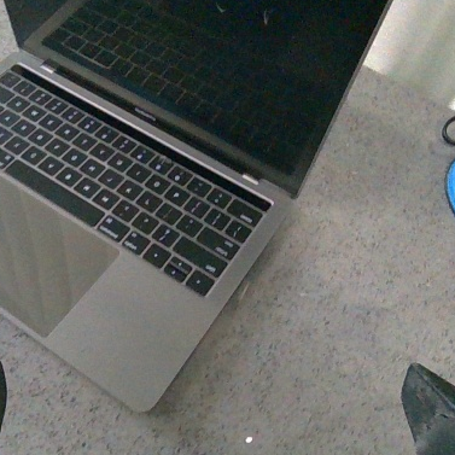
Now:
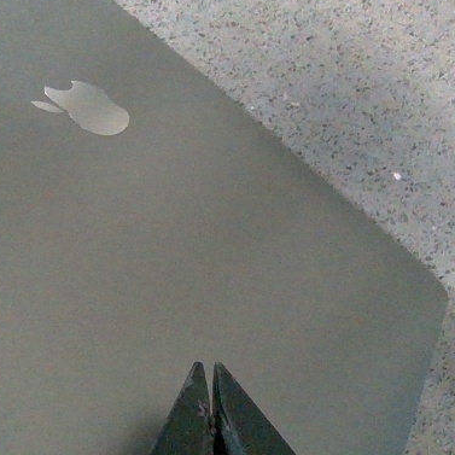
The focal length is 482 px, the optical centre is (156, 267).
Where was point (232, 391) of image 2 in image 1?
on the gripper
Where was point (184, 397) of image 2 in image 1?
on the gripper
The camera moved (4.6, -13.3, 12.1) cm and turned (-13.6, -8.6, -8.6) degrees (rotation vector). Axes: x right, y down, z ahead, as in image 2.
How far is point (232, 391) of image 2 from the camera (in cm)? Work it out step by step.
Same point in image 1: it moves with the camera, so can't triangulate
Estimated depth ≈ 8.7 cm
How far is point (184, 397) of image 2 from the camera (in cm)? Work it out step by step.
Same point in image 1: it moves with the camera, so can't triangulate
Estimated depth ≈ 8.5 cm
